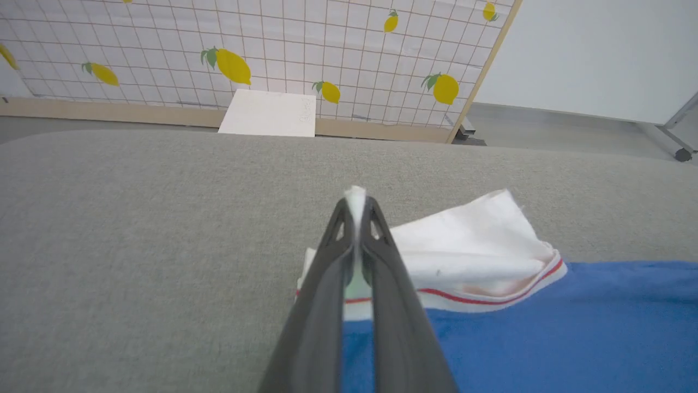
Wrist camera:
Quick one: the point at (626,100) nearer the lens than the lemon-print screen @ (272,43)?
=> no
